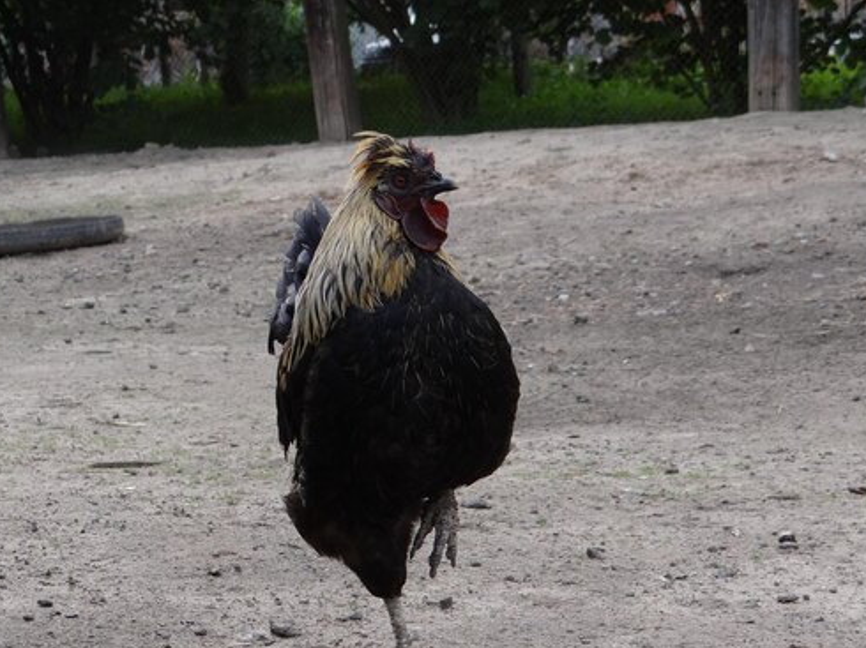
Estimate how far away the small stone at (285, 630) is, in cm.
491.4
